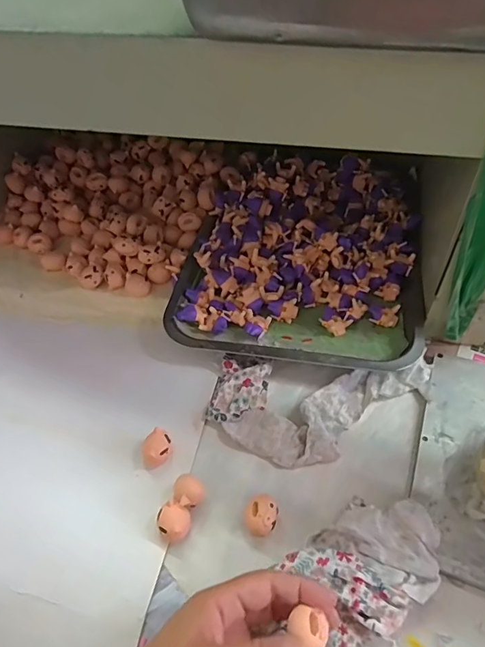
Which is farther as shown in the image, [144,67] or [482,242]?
[144,67]

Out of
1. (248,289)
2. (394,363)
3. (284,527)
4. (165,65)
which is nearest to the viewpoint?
(284,527)

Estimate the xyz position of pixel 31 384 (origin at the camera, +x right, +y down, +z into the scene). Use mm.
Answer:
(-216, 62, 465)

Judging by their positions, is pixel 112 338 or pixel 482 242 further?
pixel 112 338

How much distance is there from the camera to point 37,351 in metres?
0.490

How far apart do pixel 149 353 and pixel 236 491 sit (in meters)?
0.171

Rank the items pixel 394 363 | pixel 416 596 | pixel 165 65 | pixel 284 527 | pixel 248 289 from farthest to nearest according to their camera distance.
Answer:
pixel 165 65, pixel 248 289, pixel 394 363, pixel 284 527, pixel 416 596

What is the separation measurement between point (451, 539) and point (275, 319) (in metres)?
0.252

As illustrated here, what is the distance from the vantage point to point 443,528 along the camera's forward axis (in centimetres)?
35.5

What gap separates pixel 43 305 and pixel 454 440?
45.2 centimetres

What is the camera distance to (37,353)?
1.600ft

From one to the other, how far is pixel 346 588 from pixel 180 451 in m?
0.175

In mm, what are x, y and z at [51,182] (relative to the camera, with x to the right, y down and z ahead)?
(-254, -187, 606)

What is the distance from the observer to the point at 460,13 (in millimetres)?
244

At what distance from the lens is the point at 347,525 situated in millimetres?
352

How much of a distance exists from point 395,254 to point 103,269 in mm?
331

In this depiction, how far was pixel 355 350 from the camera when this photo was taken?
45.4 centimetres

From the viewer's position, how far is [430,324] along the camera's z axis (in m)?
0.460

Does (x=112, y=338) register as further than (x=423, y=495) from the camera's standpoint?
Yes

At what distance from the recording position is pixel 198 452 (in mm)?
414

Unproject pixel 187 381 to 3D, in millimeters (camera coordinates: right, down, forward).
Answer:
(-55, 58, 457)

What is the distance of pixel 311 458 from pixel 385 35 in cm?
31.4

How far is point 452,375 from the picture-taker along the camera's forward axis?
0.440 metres
